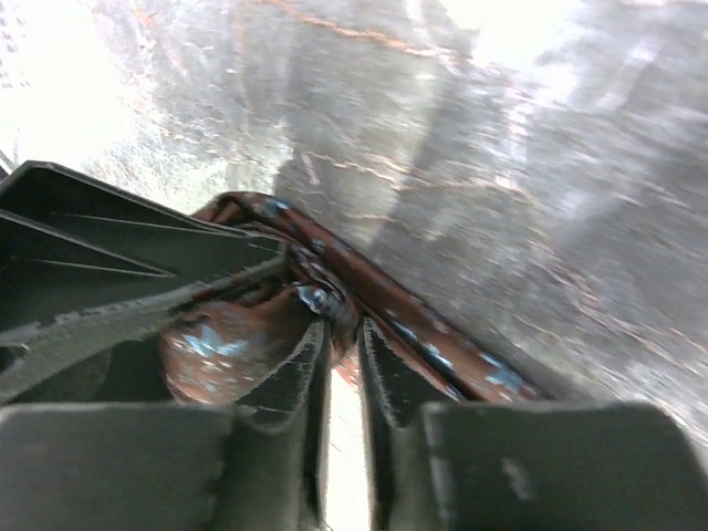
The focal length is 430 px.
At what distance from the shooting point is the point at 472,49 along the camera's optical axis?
0.086 metres

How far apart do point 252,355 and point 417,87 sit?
0.086 metres

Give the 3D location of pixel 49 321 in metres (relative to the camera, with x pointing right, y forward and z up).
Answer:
(-0.082, 0.116, -0.015)

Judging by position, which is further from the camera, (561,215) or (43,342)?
(43,342)

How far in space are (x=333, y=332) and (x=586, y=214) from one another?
8.5cm

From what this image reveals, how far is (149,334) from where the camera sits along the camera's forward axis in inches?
4.92

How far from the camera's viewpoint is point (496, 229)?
0.103m

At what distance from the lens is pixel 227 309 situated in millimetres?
130

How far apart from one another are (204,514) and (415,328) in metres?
0.098

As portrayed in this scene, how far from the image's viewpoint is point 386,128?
109 millimetres

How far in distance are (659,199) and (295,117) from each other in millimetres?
94

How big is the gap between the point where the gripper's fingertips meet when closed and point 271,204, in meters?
0.051

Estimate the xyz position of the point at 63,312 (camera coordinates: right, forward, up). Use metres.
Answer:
(-0.081, 0.120, -0.013)

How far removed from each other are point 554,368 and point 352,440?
13.7 centimetres

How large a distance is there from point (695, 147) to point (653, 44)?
0.060 feet

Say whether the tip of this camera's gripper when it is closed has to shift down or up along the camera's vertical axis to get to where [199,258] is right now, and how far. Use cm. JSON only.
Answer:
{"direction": "up", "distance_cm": 2.3}

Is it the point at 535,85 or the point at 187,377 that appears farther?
the point at 187,377

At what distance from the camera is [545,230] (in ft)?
0.313

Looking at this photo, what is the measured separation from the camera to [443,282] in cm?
12.4

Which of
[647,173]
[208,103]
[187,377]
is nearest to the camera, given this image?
[647,173]

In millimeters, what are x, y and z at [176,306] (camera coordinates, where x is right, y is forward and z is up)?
(-52, 127, -12)

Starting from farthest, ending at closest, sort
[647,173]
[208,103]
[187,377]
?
1. [208,103]
2. [187,377]
3. [647,173]

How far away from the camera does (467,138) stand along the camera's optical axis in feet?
0.316

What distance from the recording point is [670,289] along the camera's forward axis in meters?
0.084

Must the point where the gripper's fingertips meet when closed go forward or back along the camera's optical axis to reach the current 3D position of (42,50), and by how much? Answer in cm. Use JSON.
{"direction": "forward", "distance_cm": 7.6}

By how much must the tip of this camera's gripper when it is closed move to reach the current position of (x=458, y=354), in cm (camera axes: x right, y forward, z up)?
(3.3, -2.1, -0.5)

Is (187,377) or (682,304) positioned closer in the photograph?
(682,304)
